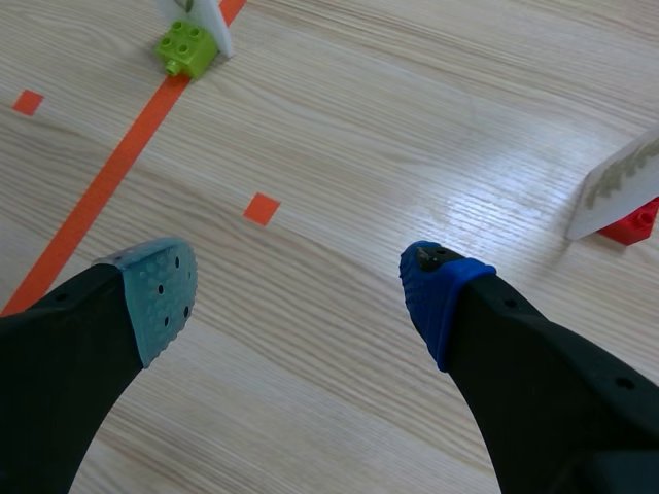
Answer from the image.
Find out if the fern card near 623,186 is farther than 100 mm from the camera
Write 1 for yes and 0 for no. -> 1
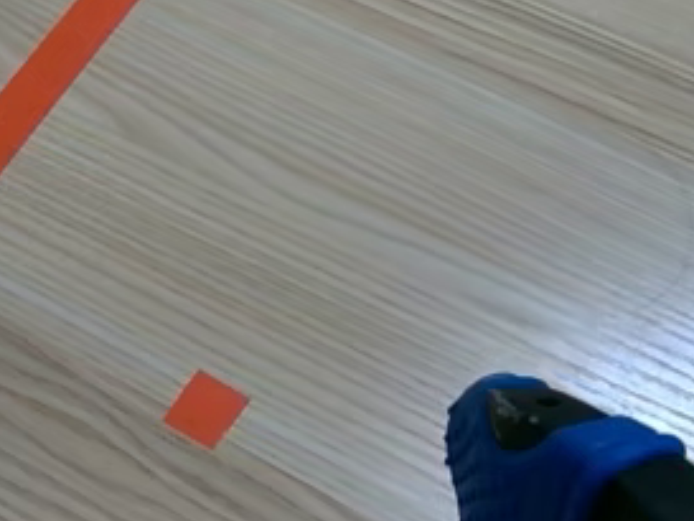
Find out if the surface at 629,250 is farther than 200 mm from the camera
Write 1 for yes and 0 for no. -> 1
